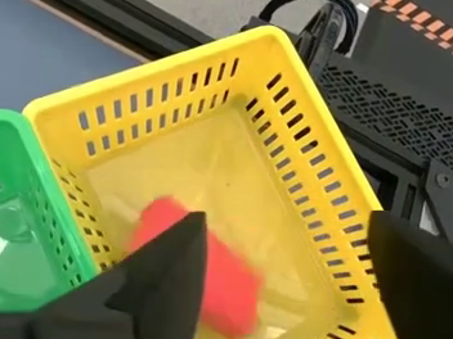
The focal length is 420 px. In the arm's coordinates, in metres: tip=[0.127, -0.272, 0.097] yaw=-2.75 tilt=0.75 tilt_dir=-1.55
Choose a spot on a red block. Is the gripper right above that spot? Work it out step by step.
Red block: pixel (231, 292)
Where the gripper would land: (205, 260)
Offset right in the picture ≈ 0.008 m
Offset up in the picture ≈ -0.015 m
Picture right, in the arm's axes = (cos(yaw), sin(yaw)) = (cos(-2.75), sin(-2.75)) = (-0.924, -0.382)
Picture up, in the arm's axes = (-sin(yaw), cos(yaw)) = (0.382, -0.924)
Move = offset right × picture right + offset up × picture up = 0.008 × (-0.924, -0.382) + (-0.015) × (0.382, -0.924) = (-0.013, 0.011) m
New position = tip + move = (0.127, -0.272) + (-0.013, 0.011) = (0.114, -0.261) m
Distance to move = √((-0.013)² + 0.011²) = 0.017 m
Lined up (within 0.02 m)? 0.017 < 0.02, so yes
